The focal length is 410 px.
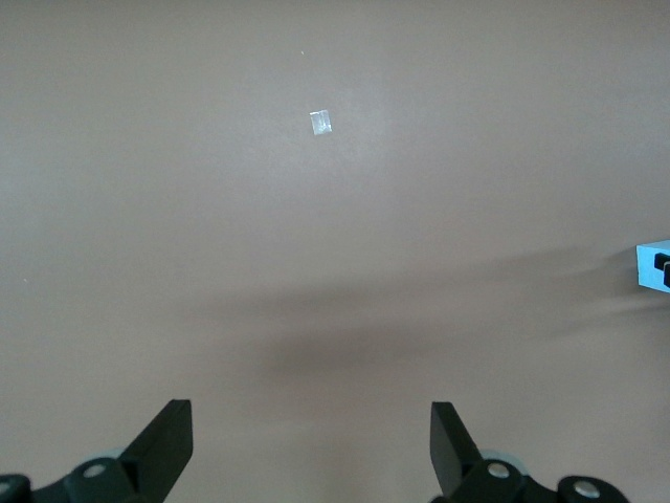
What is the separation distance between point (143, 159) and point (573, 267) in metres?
0.631

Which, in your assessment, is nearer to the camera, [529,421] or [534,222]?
[534,222]

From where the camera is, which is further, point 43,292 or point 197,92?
point 43,292

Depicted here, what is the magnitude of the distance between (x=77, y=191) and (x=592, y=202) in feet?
2.385

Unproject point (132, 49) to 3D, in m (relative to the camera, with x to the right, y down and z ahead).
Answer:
(-0.274, -0.274, 0.535)

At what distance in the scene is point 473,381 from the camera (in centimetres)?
61.3

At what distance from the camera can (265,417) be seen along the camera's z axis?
616 mm

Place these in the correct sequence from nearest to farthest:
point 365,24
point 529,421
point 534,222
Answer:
point 365,24, point 534,222, point 529,421

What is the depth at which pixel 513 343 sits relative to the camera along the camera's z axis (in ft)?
1.986

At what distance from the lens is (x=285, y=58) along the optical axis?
54.0 cm

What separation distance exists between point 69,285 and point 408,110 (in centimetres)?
54.2

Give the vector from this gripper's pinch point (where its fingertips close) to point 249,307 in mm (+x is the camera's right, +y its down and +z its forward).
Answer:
(-118, 13, 426)

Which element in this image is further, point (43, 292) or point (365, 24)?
point (43, 292)

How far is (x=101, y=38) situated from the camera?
0.532 m

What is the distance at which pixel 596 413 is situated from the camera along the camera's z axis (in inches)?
24.60

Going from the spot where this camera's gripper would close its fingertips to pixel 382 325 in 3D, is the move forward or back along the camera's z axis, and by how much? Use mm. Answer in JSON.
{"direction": "forward", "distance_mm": 433}

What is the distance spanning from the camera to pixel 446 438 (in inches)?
4.98

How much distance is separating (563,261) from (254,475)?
57.0 cm

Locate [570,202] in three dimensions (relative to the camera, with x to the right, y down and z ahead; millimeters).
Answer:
(331, -76, 576)

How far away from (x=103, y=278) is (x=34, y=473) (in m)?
0.333

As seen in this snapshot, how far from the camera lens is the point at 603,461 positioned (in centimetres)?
63.7

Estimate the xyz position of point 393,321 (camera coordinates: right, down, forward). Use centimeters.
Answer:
(8.1, 9.6, 59.7)

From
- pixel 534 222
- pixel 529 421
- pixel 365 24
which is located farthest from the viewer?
pixel 529 421

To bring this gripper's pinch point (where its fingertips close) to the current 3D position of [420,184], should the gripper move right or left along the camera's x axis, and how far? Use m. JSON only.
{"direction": "right", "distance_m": 0.125}

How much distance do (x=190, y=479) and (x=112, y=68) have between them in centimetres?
61.1

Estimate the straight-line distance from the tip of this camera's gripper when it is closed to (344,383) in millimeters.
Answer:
464

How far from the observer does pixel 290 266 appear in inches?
22.93
